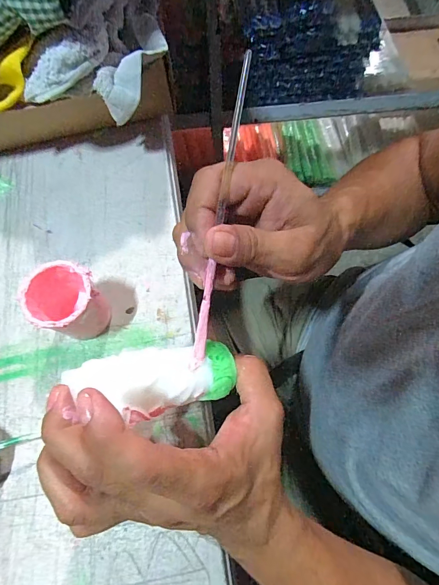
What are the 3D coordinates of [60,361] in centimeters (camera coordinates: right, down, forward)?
(-13.6, 5.9, 30.4)

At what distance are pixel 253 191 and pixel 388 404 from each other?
7.73 inches

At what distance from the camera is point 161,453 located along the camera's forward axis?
167mm

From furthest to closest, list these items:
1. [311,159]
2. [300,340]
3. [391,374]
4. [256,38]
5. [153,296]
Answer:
1. [311,159]
2. [256,38]
3. [300,340]
4. [153,296]
5. [391,374]

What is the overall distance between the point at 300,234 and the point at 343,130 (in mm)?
1190

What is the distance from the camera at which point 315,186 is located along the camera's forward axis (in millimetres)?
1054

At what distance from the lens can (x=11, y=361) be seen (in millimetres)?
305

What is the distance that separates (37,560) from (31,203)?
1.004 ft

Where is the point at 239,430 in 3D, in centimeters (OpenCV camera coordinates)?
(1.2, 8.5, 21.8)

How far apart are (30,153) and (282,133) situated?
2.763ft

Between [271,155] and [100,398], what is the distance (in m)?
1.044

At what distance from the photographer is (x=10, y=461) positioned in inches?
11.00

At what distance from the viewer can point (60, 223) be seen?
0.349m

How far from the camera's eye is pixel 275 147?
106.1 centimetres

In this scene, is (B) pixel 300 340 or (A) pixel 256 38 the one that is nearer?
(B) pixel 300 340

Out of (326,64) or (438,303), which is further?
(326,64)

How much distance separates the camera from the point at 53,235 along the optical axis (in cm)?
34.6

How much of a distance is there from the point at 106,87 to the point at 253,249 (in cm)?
20.7

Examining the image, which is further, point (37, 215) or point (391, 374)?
point (37, 215)

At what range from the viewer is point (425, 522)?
11.28 inches

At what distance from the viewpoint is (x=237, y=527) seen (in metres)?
0.219

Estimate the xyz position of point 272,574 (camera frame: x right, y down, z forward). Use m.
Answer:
(0.035, 0.184, 0.232)

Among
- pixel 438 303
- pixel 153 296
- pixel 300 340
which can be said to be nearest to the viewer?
pixel 438 303
